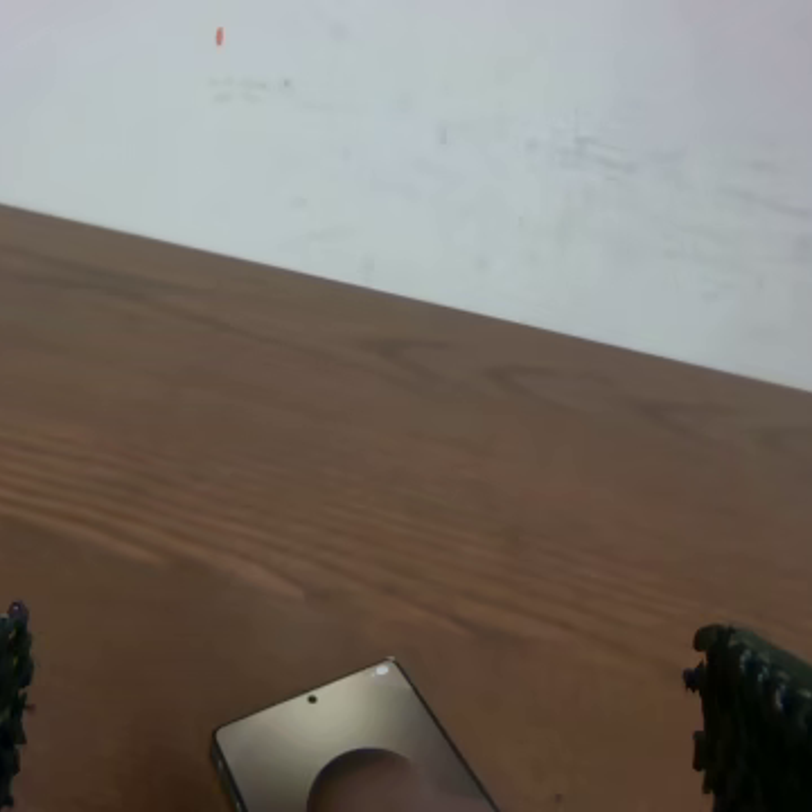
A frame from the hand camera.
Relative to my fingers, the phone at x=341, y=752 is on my left.
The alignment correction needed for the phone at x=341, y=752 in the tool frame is 0.5 inches to the left and 5.7 inches down.
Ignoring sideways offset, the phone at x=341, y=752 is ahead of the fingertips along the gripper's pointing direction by 4.0 inches.
